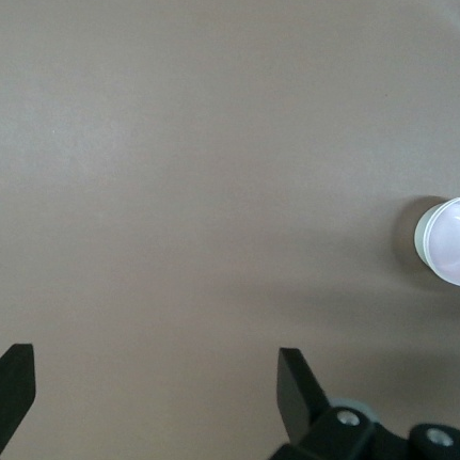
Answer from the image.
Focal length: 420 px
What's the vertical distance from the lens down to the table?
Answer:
The camera is 58.3 centimeters above the table.
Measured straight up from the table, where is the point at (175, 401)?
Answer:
Measured up from the table, the point at (175, 401) is at 0.0 centimeters.
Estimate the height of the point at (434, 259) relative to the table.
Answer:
Relative to the table, the height of the point at (434, 259) is 2.1 centimeters.
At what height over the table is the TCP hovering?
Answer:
The tool tip's height over the table is 42.3 centimeters.
